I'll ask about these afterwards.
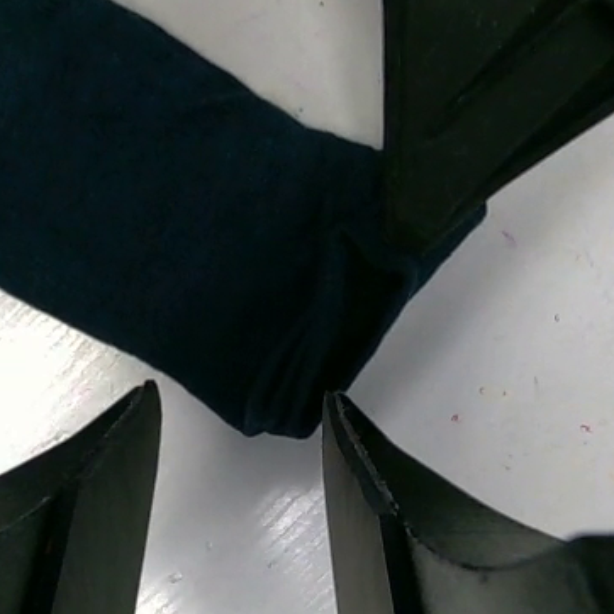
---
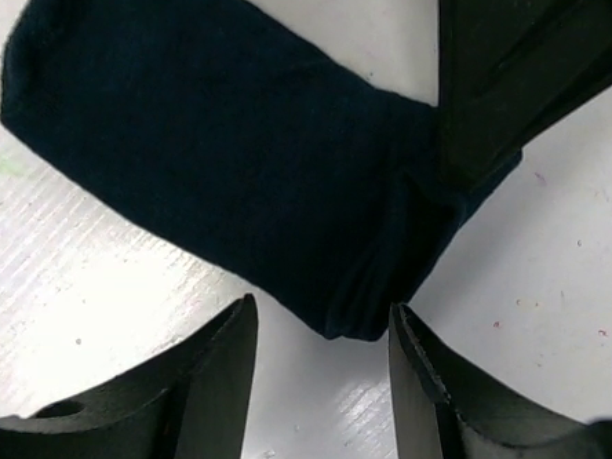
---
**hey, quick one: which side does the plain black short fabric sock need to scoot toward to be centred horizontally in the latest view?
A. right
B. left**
A

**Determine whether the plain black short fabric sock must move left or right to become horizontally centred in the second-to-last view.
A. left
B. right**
B

